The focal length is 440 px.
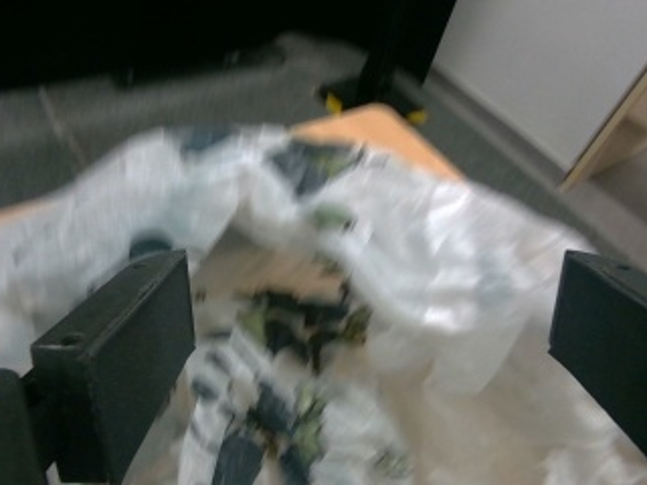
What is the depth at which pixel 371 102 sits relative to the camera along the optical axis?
1.664m

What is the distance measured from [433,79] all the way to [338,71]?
401 mm

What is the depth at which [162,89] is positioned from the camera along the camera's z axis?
5.136ft

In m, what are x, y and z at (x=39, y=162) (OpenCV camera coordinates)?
(-0.818, -0.230, 1.280)

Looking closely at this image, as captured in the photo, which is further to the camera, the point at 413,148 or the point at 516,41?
the point at 516,41

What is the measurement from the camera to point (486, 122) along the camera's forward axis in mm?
1675

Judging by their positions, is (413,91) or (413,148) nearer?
(413,148)

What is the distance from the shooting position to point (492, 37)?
1.541 metres

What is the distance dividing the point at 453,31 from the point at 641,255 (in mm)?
1041

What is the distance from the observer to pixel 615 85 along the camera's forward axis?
126.8 cm

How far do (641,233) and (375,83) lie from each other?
41.14 inches

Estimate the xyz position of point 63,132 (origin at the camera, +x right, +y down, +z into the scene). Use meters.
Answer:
(-0.798, -0.339, 1.365)

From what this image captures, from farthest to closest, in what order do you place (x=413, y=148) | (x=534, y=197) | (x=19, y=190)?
(x=534, y=197) > (x=19, y=190) > (x=413, y=148)

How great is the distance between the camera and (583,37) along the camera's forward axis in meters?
1.291

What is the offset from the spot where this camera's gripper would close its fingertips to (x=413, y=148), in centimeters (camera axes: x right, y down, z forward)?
(11.1, -13.5, 48.4)

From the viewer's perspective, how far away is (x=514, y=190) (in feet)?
4.840

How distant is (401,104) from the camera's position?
66.39 inches

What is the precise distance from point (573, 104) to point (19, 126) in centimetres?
174.0

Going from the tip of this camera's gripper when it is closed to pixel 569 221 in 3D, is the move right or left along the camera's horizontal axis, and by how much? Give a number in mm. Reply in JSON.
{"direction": "right", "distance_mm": 795}

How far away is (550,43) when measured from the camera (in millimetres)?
1380

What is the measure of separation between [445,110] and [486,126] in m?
0.171

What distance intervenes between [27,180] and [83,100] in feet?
1.271

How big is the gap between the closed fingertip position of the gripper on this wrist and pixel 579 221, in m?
1.551

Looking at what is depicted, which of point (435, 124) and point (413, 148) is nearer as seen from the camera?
point (413, 148)

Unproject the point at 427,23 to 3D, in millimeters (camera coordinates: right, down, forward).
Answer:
(347, -729, 1443)

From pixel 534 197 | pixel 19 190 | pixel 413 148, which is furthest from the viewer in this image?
pixel 534 197
